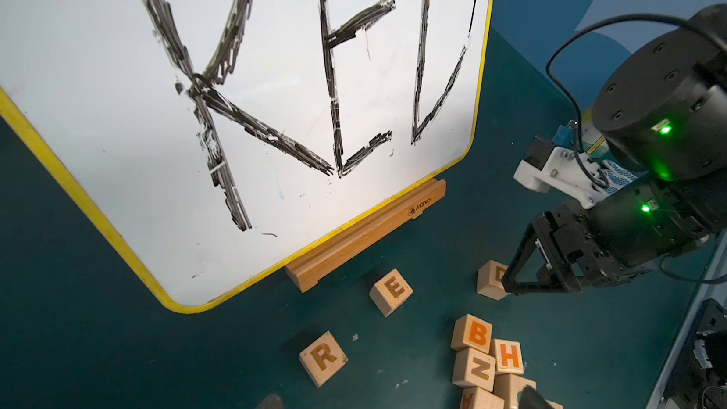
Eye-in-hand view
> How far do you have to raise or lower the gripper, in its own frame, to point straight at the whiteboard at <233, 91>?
7.5 cm up
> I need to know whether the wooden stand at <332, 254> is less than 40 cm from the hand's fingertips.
yep
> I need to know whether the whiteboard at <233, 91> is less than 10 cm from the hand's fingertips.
nope
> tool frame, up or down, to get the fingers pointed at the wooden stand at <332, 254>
down
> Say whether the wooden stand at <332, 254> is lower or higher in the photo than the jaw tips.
higher
